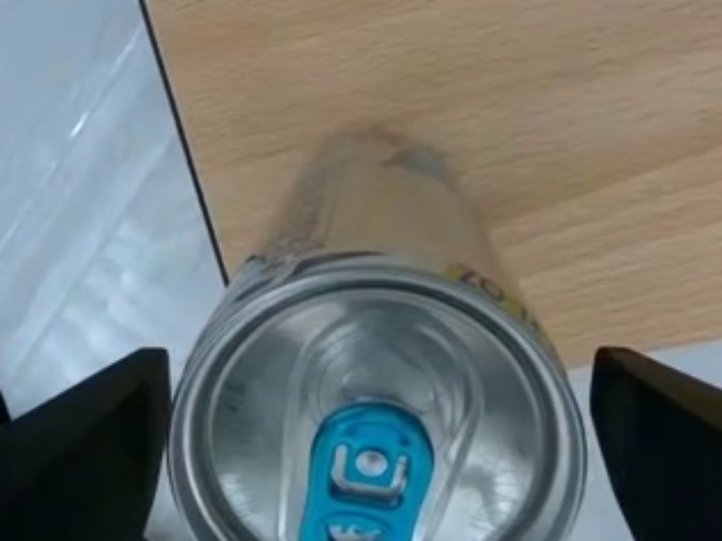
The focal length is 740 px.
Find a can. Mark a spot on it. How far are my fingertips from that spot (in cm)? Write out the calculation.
Where the fingertips would meet: at (374, 378), depth ≈ 11.0 cm
Can: at (378, 446), depth ≈ 10.0 cm
Ahead = object depth - fingertip depth = 10.0 - 11.0 = -1.0 cm
Right of the fingertips ≈ 0.0 cm
Down from the fingertips ≈ 0.7 cm
Distance = √(ahead² + right² + down²) = √((-1.0)² + 0.0² + 0.7²) = 1.2 cm
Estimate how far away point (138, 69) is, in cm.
26.0
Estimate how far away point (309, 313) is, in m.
0.10
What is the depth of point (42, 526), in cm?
6.9
